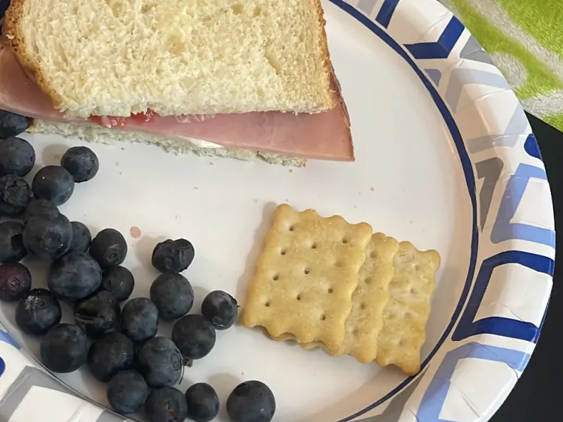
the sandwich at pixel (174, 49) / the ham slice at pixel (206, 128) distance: 33 mm.
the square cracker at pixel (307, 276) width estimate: 46 mm.
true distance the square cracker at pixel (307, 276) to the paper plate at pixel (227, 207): 42 mm.
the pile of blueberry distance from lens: 367 mm.
